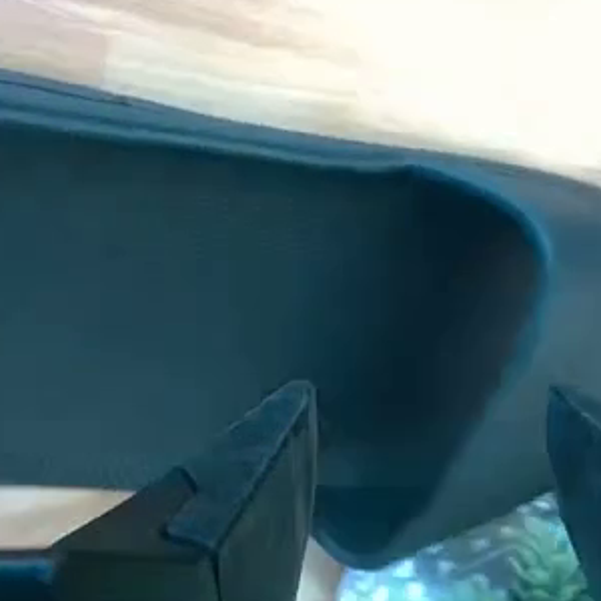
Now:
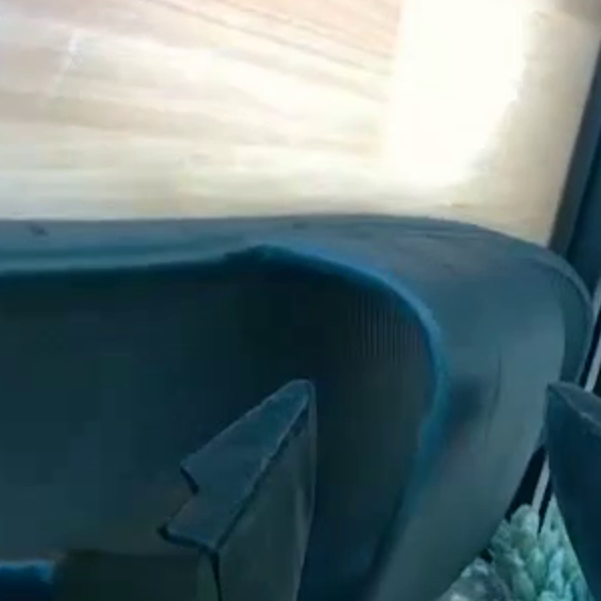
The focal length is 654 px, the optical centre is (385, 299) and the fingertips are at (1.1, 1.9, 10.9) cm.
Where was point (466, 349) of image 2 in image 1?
[578, 291]
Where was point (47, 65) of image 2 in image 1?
out of view
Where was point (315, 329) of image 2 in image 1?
[450, 257]
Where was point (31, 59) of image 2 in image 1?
out of view
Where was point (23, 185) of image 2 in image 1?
[232, 93]
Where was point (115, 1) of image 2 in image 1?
out of view
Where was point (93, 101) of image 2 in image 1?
[301, 32]
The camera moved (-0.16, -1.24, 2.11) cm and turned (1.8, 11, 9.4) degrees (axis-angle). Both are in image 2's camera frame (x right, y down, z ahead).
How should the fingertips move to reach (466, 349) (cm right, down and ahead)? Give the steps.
Match in image 1: (578, 291)
Lens distortion: small
Corrected for the turn = (578, 291) rotated by (-1.8, -11, -9.4) degrees = (446, 291)
Disparity in y = 291 - 349 = -58 px
Pixels from centre = 291 - 299 = -8 px
Depth = (focal length * move down - pixels from centre * move ahead) / disparity = (654 * (-1.24) - (-8) * 2.11) / (-58) = (-810.96 - (-16.88)) / (-58) = -794.08 / (-58) = 13.7 cm
Right of the camera = (x - centre x) * depth / focal length = (466 - 385) * 13.7 / 654 = 1.7 cm
Down from the camera = (y - centre y) * depth / focal length = (349 - 299) * 13.7 / 654 = 1.0 cm
From the fingertips = (right, down, depth) - fingertips = (1.7, 1.0, 13.7) - (1.1, 1.9, 10.9) = (0.6, -0.9, 2.8) cm
If I closed now, would that point be between the fingertips? no
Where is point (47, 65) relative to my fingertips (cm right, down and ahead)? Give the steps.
Match in image 1: out of view, so can't triangulate
Depth by eye: about 10.7 cm
Right of the camera = (x - centre x) * depth / focal length = (47 - 385) * 10.7 / 654 = -5.5 cm
Down from the camera = (y - centre y) * depth / focal length = (65 - 299) * 10.7 / 654 = -3.8 cm
From the fingertips = (right, down, depth) - fingertips = (-5.5, -3.8, 10.7) - (1.1, 1.9, 10.9) = (-6.6, -5.7, -0.2) cm
If I closed now, would that point be between the fingertips? no
